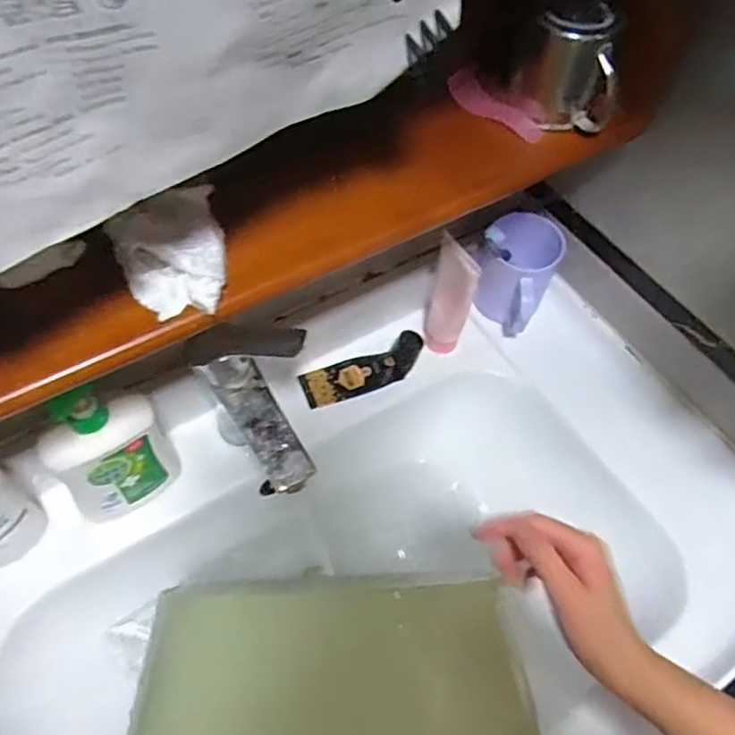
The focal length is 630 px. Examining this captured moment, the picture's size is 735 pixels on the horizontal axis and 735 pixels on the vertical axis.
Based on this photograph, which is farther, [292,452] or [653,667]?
[292,452]

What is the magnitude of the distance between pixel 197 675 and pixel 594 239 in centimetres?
57.1

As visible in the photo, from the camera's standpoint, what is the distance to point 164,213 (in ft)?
1.314

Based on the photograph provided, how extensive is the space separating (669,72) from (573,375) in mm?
315

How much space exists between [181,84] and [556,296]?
579 millimetres

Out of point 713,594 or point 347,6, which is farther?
point 713,594

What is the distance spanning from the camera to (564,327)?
741 millimetres

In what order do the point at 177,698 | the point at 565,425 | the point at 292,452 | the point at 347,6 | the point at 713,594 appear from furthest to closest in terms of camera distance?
the point at 565,425
the point at 713,594
the point at 292,452
the point at 177,698
the point at 347,6

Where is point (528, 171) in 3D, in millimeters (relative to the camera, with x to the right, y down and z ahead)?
(130, -158, 509)

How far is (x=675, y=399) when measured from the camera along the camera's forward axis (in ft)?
2.254

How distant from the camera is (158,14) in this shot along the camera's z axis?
23.7 cm

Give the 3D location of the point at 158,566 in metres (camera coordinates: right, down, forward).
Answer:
(-0.230, 0.219, 0.700)

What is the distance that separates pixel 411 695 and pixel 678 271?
474 mm

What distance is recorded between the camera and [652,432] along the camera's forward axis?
0.671 meters

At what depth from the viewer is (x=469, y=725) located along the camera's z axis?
363 millimetres

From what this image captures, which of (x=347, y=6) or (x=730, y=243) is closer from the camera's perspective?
(x=347, y=6)

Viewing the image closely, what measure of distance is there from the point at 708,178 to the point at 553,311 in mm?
236

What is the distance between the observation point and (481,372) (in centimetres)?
75.7

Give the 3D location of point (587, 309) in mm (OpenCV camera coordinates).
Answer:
(259, -68, 745)

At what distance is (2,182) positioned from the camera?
0.246 metres

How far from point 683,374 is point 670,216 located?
170 mm

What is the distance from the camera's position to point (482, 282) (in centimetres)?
75.4

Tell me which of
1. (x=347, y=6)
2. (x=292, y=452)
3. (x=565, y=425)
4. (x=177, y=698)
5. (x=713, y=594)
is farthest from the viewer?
(x=565, y=425)
